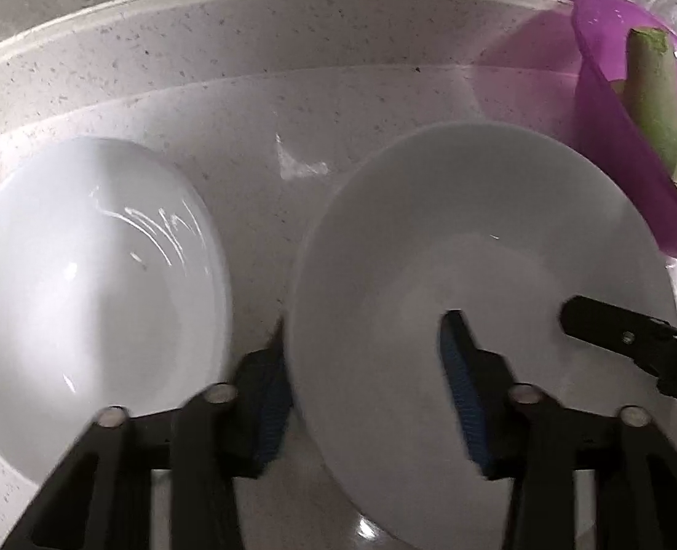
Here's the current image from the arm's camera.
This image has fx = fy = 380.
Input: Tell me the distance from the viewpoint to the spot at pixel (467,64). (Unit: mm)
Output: around 212 millimeters
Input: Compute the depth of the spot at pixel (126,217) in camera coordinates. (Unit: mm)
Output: around 144 millimeters
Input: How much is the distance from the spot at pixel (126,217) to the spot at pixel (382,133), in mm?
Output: around 130 millimeters
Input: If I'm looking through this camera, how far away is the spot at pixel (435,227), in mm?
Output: around 150 millimeters
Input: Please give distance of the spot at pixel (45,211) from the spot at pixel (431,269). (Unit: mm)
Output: around 170 millimeters
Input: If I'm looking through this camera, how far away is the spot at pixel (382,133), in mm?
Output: around 184 millimeters
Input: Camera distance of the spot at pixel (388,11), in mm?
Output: around 165 millimeters
